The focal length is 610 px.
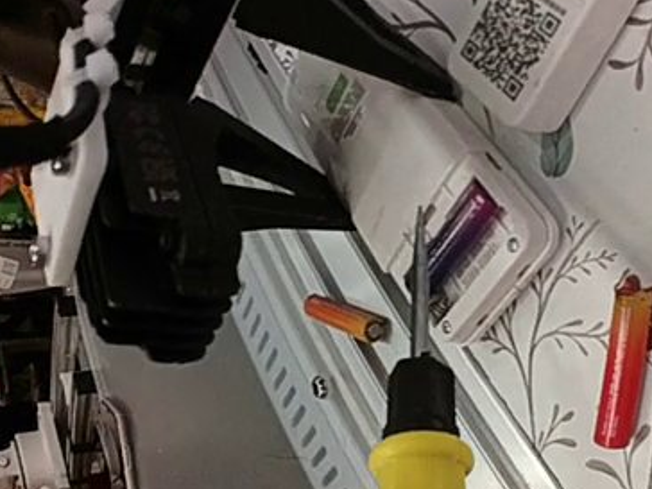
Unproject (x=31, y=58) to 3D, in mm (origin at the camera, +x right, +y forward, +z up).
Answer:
(-87, 159, 52)

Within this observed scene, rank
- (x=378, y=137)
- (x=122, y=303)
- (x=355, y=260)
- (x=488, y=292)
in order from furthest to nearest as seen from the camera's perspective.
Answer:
(x=355, y=260) > (x=378, y=137) > (x=488, y=292) > (x=122, y=303)

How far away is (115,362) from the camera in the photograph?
58.1cm

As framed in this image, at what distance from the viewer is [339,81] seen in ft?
0.721

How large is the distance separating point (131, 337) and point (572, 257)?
11.8 cm

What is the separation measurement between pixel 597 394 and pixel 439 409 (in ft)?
0.245

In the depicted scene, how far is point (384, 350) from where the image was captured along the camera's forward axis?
23.2 centimetres

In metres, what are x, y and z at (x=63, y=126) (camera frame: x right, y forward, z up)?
(-0.042, 0.091, 0.018)

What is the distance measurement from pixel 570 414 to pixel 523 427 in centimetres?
1.9

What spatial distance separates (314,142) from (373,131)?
0.123 ft

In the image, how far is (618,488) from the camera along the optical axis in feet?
0.490

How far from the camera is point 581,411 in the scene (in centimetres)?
16.0

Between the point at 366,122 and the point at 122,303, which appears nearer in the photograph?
the point at 122,303

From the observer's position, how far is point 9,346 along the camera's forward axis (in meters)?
2.867

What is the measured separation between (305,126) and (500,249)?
0.343 ft

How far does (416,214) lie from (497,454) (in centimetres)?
8.3

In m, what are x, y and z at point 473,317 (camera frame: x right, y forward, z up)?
(0.045, 0.181, -0.023)

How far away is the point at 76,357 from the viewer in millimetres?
781

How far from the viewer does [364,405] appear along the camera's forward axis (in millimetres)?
242

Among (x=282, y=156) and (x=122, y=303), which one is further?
(x=282, y=156)

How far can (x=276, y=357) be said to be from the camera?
299 mm

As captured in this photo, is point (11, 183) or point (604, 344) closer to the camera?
point (604, 344)

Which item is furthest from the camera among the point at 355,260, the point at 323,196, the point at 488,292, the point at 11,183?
the point at 11,183
